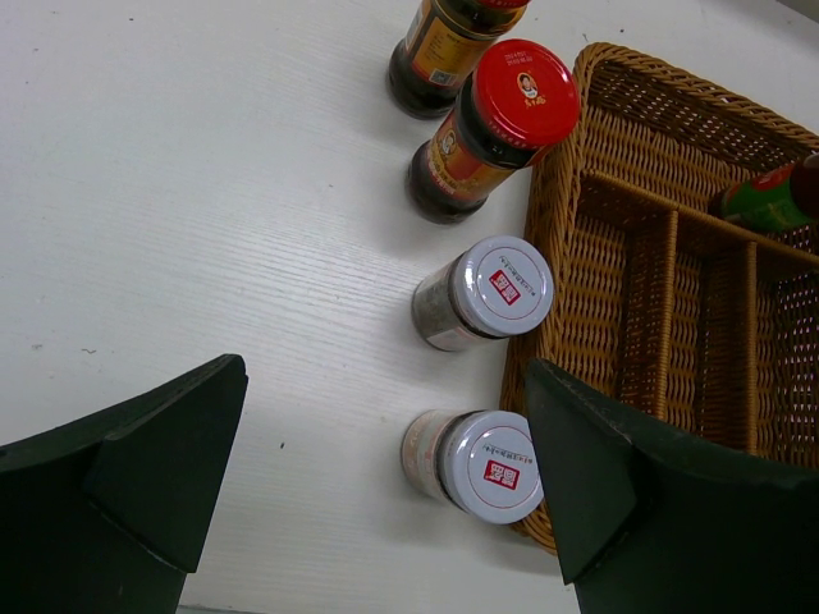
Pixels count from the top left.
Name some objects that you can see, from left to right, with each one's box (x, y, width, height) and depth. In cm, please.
1. jar with red lid: [388, 0, 142, 119], 33.3 cm
2. jar with white lid: [402, 411, 141, 113], 27.4 cm
3. jar with red lid: [407, 40, 173, 184], 27.5 cm
4. jar with white lid: [412, 235, 142, 117], 29.6 cm
5. brown wicker basket: [502, 43, 317, 424], 44.3 cm
6. green bottle: [709, 154, 110, 79], 41.0 cm

